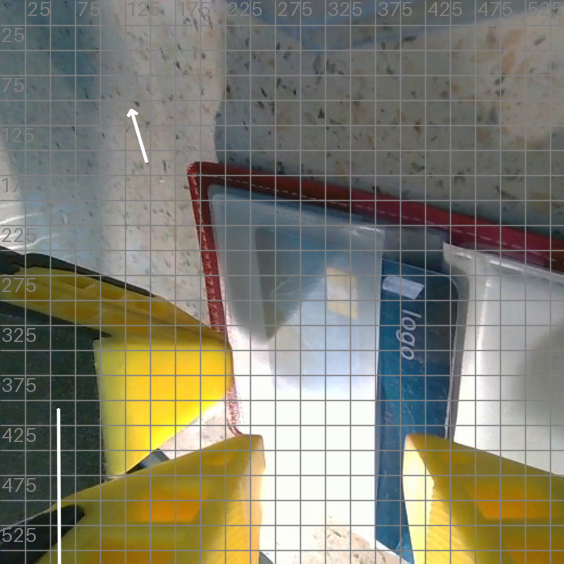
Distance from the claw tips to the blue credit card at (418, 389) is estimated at 2.2 centimetres.
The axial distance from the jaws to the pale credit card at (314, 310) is 2.9 centimetres.
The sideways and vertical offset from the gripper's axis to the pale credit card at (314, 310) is 0.5 centimetres left and 1.8 centimetres up.
